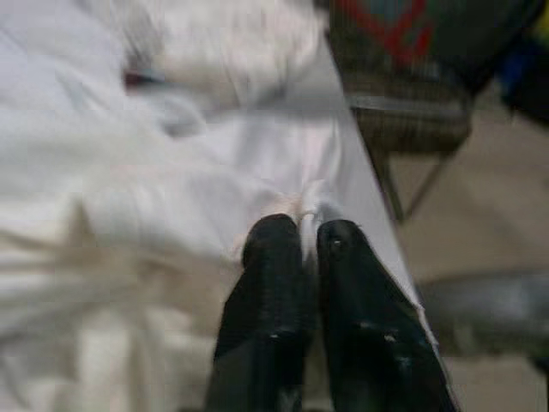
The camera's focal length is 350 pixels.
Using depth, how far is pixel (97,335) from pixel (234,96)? About 23.3 cm.
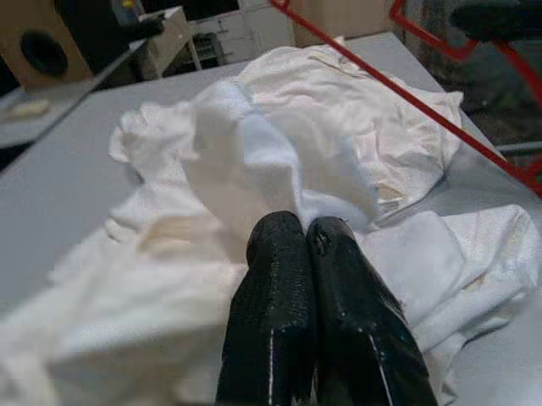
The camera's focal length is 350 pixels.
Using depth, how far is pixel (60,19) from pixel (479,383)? About 106.3 cm.
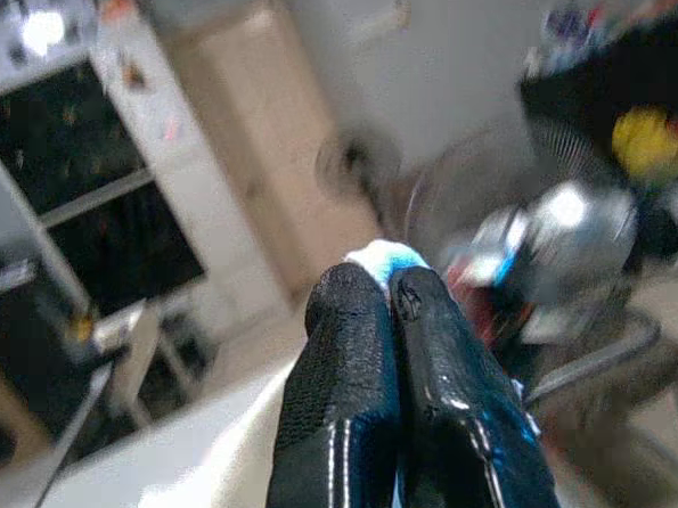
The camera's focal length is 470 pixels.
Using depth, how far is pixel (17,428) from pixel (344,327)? About 107.3 cm.
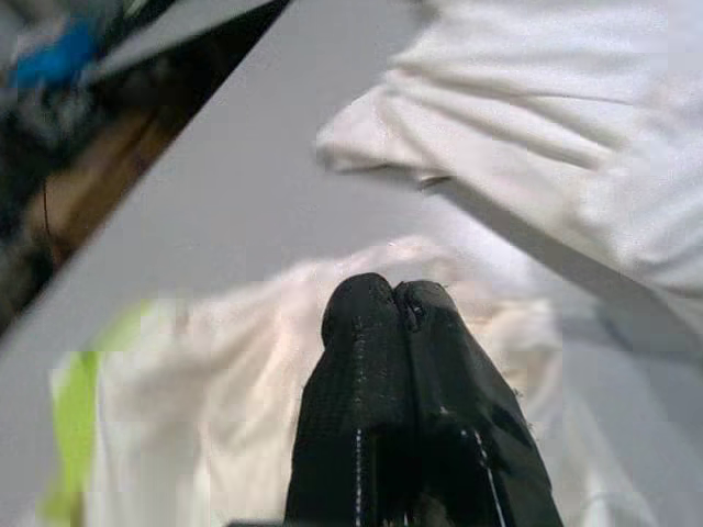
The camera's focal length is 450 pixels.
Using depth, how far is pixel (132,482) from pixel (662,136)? About 22.9 cm.
